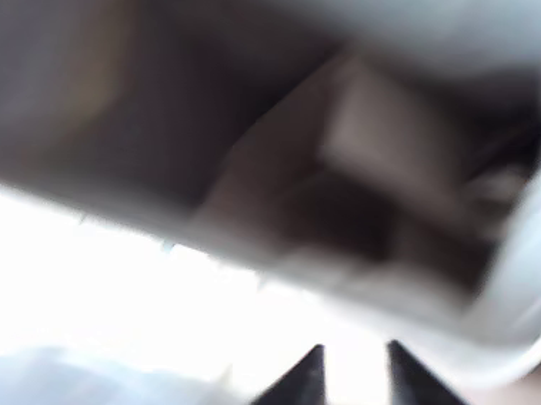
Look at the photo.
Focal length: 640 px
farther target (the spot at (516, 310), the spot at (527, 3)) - The spot at (527, 3).
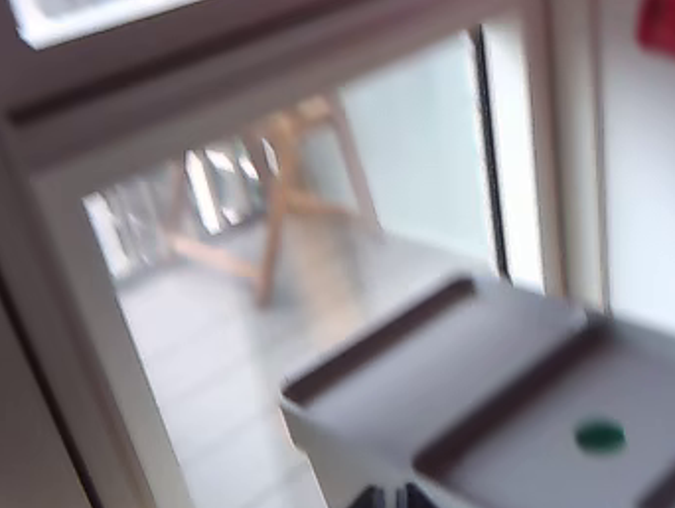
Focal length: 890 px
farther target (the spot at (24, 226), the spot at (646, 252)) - The spot at (646, 252).
